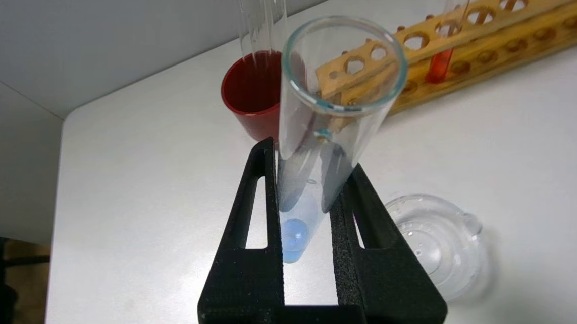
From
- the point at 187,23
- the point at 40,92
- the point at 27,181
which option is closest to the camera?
the point at 187,23

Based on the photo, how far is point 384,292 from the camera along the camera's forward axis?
7.2cm

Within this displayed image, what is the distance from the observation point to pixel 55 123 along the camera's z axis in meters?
0.549

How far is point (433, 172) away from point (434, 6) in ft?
0.758

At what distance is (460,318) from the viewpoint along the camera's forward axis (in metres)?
0.284

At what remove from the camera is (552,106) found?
340 millimetres

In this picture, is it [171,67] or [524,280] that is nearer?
[524,280]

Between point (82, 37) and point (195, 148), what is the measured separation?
0.721 ft

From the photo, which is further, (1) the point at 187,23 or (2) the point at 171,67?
(2) the point at 171,67

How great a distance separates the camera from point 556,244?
11.44 inches

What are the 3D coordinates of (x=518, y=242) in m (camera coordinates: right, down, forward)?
(0.204, 0.072, 0.297)

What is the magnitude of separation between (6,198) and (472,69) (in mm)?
925

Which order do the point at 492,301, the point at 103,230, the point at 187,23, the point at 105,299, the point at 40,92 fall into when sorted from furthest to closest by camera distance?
the point at 40,92 > the point at 187,23 > the point at 103,230 > the point at 105,299 > the point at 492,301

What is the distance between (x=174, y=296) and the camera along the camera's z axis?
1.171 ft

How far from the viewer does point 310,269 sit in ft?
1.092

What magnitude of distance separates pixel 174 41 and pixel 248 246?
32.1 cm

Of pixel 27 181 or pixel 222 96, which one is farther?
pixel 27 181

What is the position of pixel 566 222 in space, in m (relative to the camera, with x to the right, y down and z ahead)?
(0.242, 0.053, 0.295)

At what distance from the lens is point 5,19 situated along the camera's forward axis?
0.381 m

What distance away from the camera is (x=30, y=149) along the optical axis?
588 mm

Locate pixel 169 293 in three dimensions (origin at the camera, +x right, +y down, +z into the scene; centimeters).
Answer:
(-13.4, 14.8, 36.0)

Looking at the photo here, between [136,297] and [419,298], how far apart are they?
384 mm

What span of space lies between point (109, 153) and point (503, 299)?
0.501m
